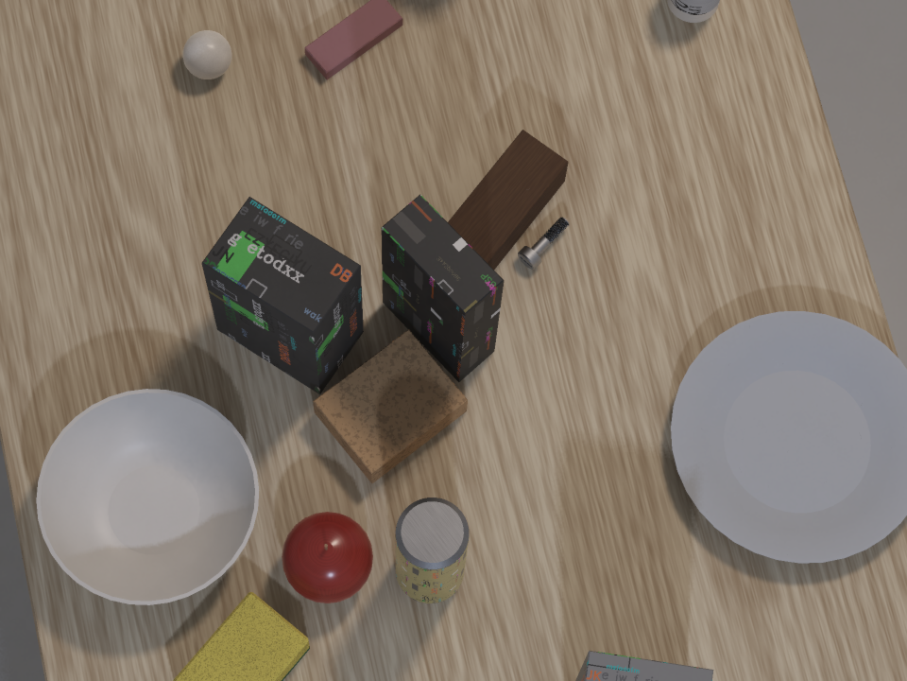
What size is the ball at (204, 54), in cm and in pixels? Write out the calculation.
Actual size ≈ 3.9 cm
Edge pixels: (182, 54), (231, 54)
Apparent size = 231 - 182 = 49 px
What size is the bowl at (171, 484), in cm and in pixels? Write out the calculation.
Actual size ≈ 16.6 cm
Edge pixels: (48, 546), (247, 447)
Apparent size = √((247 - 48)² + (546 - 447)²) = 222 px
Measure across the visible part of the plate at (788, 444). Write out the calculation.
Actual size ≈ 20.0 cm
Edge pixels: (788, 311), (788, 561)
Apparent size = 561 - 311 = 250 px
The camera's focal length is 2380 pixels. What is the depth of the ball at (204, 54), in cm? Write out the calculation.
Depth = focal length × actual size / apparent size = 2380 × 3.9 / 49 = 189.4 cm
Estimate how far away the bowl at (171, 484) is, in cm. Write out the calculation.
Depth = focal length × actual size / apparent size = 2380 × 16.6 / 222 = 178.0 cm
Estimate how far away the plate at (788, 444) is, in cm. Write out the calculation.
Depth = focal length × actual size / apparent size = 2380 × 20.0 / 250 = 190.4 cm
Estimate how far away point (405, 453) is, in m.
1.843
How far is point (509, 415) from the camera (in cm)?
187.0
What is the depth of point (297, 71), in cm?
195.4
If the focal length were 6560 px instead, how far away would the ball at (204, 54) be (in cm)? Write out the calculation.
Depth = focal length × actual size / apparent size = 6560 × 3.9 / 49 = 522.1 cm
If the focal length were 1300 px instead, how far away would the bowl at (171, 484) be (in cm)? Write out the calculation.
Depth = focal length × actual size / apparent size = 1300 × 16.6 / 222 = 97.2 cm
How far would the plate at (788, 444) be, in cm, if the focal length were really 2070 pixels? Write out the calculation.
Depth = focal length × actual size / apparent size = 2070 × 20.0 / 250 = 165.6 cm
